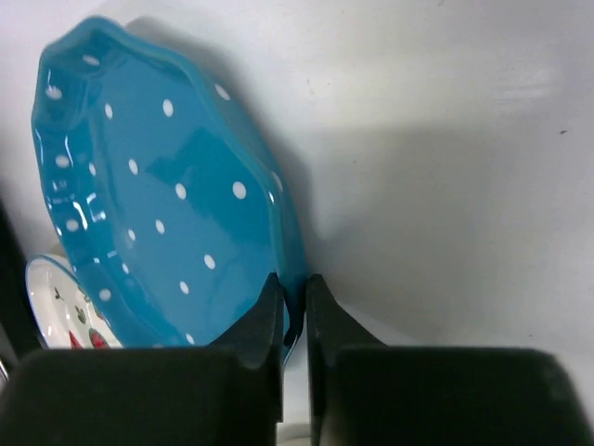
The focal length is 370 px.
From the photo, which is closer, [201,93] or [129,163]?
[201,93]

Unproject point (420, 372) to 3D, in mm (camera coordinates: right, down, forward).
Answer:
(10, 13, 32)

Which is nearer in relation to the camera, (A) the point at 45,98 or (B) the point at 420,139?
(B) the point at 420,139

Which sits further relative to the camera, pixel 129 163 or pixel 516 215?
pixel 129 163

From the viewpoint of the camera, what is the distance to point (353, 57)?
0.336 feet

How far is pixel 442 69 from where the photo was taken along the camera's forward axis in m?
0.09

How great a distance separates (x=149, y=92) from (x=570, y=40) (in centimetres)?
15.1

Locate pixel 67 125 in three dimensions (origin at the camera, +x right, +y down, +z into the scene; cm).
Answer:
(-13.5, -5.8, 20.6)

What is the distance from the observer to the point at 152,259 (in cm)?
21.6

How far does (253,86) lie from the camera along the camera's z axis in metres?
0.13

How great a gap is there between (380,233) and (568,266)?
51 millimetres

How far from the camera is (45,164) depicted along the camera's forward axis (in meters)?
0.22

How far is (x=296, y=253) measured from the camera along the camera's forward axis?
0.443ft

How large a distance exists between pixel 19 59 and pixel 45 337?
0.28 metres

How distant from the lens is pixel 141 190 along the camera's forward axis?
0.20 meters

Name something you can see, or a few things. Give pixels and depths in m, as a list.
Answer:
- teal plate [157, 195]: 0.188 m

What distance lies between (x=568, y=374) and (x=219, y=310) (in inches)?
6.93

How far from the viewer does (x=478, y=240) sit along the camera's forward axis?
3.97 inches
